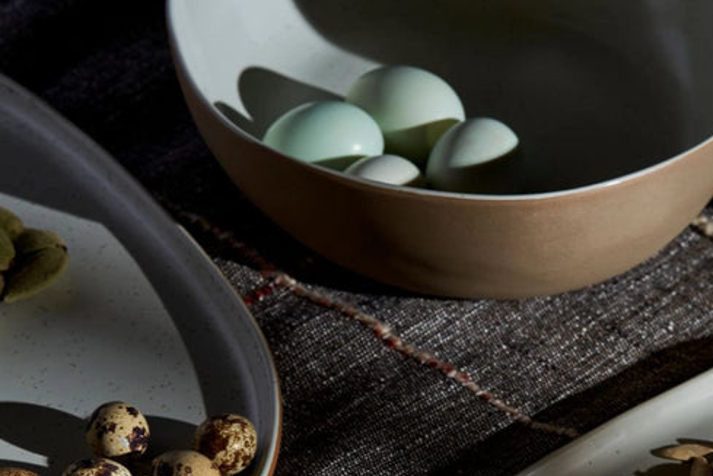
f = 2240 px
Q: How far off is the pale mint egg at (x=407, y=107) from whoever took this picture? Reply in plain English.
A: About 90.4 cm from the camera.
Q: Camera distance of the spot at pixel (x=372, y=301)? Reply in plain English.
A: I'd say 91.2 cm.
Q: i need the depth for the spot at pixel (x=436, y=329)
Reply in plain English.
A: 90.4 cm or so.
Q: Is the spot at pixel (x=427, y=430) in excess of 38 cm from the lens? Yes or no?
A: Yes.
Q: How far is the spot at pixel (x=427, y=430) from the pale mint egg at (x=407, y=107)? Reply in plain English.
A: Looks like 13.6 cm.
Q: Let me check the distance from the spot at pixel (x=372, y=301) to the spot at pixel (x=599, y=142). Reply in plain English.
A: Best guess: 11.9 cm.
